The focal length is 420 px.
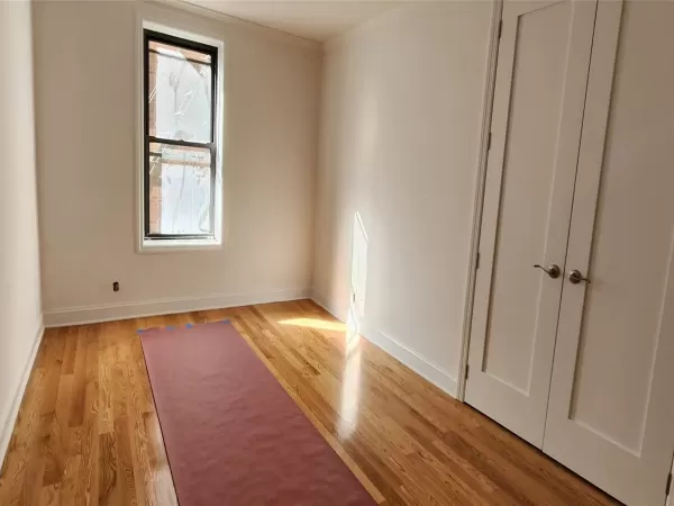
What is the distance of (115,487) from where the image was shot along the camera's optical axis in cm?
175

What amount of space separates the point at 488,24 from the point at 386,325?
2207mm

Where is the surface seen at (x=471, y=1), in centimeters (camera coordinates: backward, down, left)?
(-260, -153, -81)

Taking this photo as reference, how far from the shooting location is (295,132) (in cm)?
437

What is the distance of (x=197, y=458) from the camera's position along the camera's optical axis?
1972 mm

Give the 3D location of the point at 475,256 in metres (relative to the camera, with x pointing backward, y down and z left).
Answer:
(-2.61, 0.02, -0.84)

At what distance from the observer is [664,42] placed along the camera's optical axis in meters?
1.77

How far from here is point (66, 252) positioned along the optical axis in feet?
11.1

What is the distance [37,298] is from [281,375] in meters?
1.99

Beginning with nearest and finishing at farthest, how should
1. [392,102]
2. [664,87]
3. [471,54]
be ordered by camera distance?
[664,87] → [471,54] → [392,102]

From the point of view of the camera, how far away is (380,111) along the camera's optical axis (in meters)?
3.49

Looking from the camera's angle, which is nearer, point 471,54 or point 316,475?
point 316,475

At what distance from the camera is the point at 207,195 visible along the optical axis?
415 cm

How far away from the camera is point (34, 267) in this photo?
2968 millimetres

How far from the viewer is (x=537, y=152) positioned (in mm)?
2253

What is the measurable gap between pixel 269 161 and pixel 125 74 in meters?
1.47

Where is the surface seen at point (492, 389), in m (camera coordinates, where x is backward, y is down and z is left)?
(-2.52, 0.80, -0.91)

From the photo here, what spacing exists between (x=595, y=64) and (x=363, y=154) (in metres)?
1.99

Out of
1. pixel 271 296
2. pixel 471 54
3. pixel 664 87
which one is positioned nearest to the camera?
pixel 664 87

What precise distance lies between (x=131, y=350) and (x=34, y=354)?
2.06 feet

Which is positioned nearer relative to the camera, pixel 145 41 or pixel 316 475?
pixel 316 475

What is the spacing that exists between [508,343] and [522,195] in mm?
831

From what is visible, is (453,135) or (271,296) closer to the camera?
(453,135)
